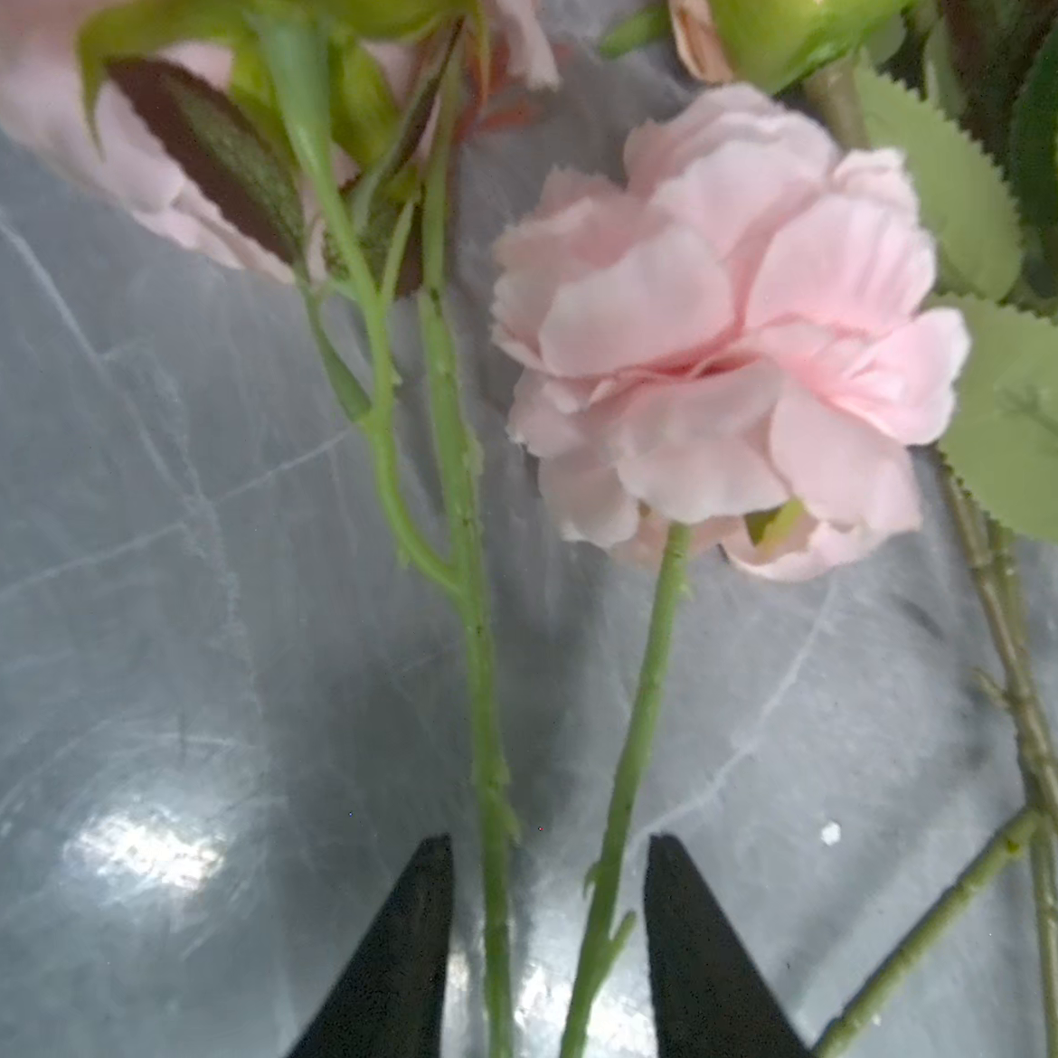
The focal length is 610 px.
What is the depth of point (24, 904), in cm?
9.4
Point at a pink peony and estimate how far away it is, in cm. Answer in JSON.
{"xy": [736, 356], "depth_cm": 7.7}
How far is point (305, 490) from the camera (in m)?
0.105
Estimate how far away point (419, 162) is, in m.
0.092
